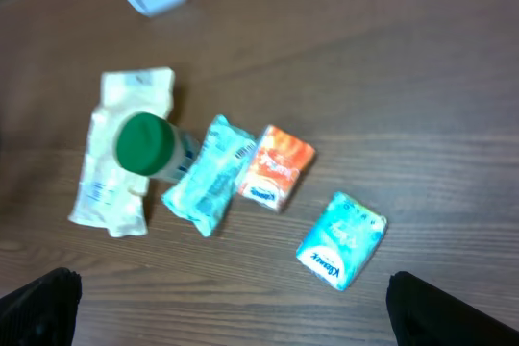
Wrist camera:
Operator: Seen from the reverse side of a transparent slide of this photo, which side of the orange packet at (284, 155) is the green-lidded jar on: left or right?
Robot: right
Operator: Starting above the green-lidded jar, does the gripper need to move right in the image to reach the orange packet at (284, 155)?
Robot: yes
